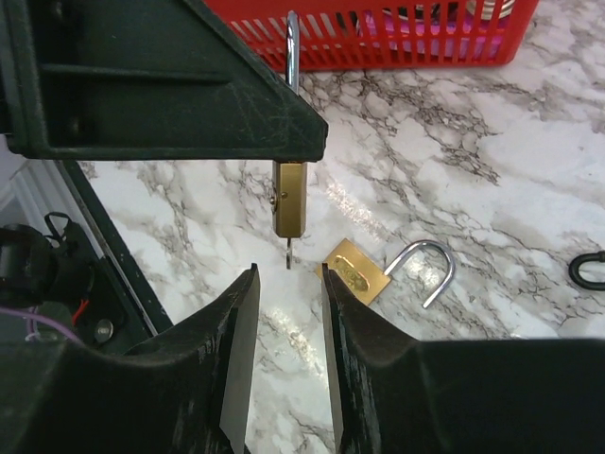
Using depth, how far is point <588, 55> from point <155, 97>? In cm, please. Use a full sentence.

The vector from point <588, 55> to point <155, 97> has a length of 45 centimetres.

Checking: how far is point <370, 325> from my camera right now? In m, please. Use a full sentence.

Point <370, 325> sits 0.09 metres from the camera.

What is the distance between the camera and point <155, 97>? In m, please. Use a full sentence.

The distance from the camera to point <155, 97> is 0.11 metres.

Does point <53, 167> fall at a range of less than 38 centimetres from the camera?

Nope

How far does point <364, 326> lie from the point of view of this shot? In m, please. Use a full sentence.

The camera sees point <364, 326> at a depth of 0.09 metres.

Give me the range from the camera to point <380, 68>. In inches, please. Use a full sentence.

Point <380, 68> is at a depth of 18 inches.

